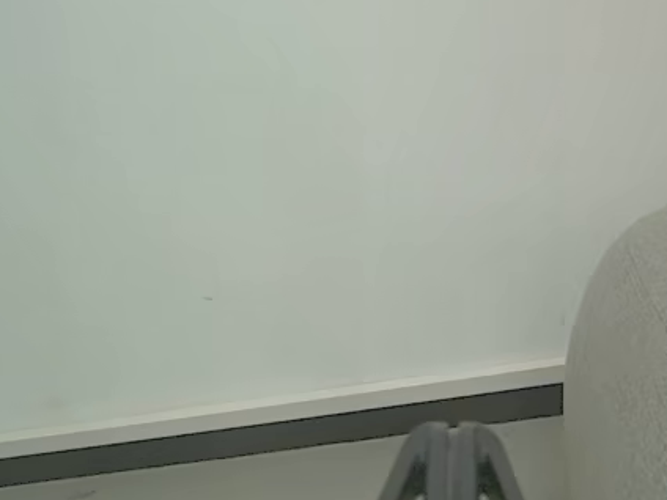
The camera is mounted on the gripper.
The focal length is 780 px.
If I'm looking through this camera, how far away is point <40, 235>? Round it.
I'd say 78 cm.
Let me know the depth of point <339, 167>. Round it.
Somewhere near 72 cm.
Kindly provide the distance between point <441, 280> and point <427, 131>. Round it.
I get 14 cm.
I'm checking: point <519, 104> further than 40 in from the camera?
No
